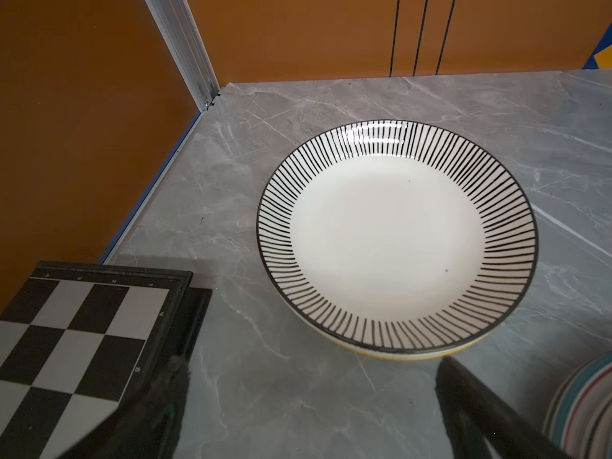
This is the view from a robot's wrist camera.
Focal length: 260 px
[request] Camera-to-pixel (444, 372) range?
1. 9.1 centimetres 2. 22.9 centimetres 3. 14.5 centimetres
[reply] 1.
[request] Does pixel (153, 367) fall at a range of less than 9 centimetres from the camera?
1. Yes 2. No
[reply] 2.
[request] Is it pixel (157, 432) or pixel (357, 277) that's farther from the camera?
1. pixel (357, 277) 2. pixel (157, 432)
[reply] 1.
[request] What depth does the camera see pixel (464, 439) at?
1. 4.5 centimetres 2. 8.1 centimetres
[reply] 2.
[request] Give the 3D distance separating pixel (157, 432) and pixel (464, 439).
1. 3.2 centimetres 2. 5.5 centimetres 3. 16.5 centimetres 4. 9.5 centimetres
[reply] 4.
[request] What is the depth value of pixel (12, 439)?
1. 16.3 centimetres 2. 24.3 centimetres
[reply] 1.
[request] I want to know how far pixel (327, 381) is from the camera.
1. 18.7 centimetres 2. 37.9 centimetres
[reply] 1.
